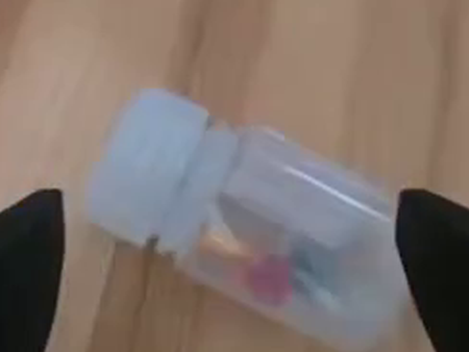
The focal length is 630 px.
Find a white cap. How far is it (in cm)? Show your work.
Location: (150, 162)
Edges: (113, 233), (177, 97)
Apparent size = √((177 − 113)² + (233 − 97)²) = 150 px
Actual size ≈ 3.4 cm
Depth = focal length × actual size / apparent size = 630 × 3.4 / 150 = 14.3 cm
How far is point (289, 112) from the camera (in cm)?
15.7
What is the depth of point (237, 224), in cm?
13.8
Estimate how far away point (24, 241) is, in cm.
8.7
